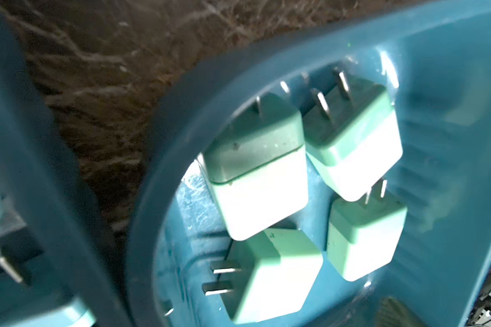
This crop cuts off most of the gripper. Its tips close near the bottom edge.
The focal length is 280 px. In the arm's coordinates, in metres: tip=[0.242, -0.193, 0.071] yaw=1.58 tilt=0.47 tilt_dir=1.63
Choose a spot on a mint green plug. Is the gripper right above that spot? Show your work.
Mint green plug: at (270, 267)
Where the gripper would land: (207, 221)
Error right in the picture ~ 0.021 m
Error up in the picture ~ -0.016 m
Picture right, in the arm's axes = (cos(yaw), sin(yaw)) = (cos(1.58), sin(1.58)) = (-0.009, 1.000)
Picture up, in the arm's axes = (-sin(yaw), cos(yaw)) = (-1.000, -0.009)
Move = error right * picture right + error up * picture up = 0.021 * (-0.009, 1.000) + (-0.016) * (-1.000, -0.009) = (0.016, 0.021) m
Goal = tip + move = (0.242, -0.193) + (0.016, 0.021) = (0.258, -0.172) m
Length of the move = sqrt(0.016**2 + 0.021**2) = 0.026 m
Lined up (within 0.02 m)? 0.026 >= 0.02, so no
